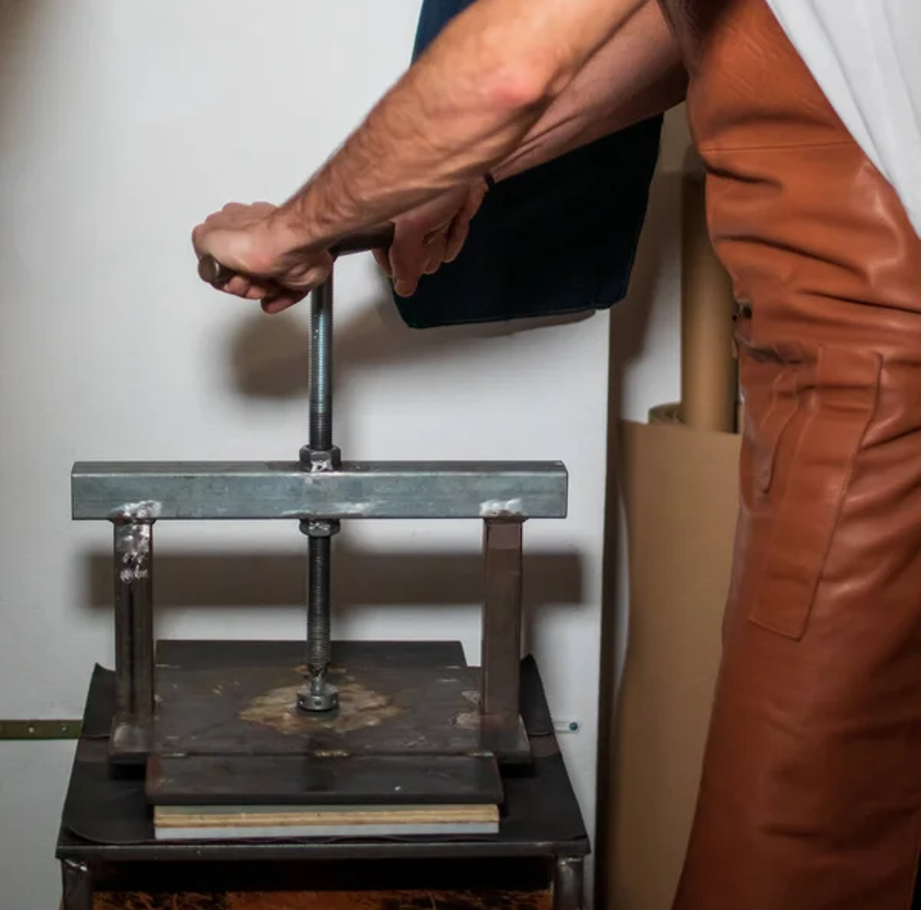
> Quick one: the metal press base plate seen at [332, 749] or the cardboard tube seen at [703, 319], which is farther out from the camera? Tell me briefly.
The cardboard tube, it's more distant.
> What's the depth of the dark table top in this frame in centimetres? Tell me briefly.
It's 169 cm away.
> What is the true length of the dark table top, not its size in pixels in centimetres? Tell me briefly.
41 cm.
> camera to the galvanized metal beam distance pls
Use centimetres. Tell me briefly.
The depth is 178 cm.
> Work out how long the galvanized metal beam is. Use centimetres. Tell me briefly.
Somewhere around 41 cm.
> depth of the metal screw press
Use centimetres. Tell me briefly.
Roughly 180 cm.
